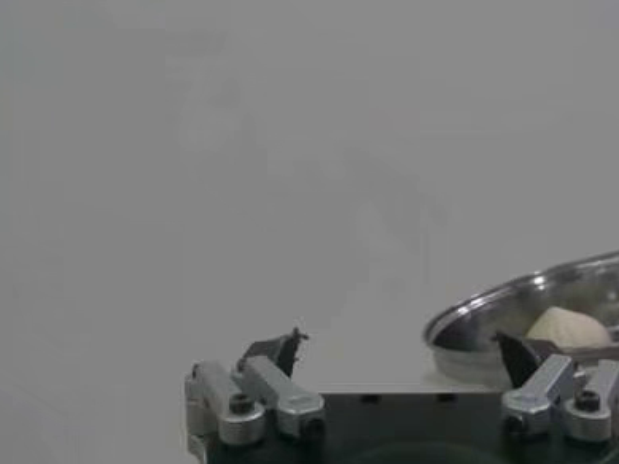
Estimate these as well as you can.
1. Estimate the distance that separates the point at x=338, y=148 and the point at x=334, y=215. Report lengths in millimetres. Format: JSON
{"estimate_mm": 85}
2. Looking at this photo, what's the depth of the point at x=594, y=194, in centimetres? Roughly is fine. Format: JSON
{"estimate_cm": 68}
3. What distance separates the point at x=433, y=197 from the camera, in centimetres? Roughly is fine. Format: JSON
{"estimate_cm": 67}
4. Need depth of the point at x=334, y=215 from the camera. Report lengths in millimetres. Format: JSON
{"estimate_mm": 671}
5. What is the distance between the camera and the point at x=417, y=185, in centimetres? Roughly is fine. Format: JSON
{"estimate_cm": 67}
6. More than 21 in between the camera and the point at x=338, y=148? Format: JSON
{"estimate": true}
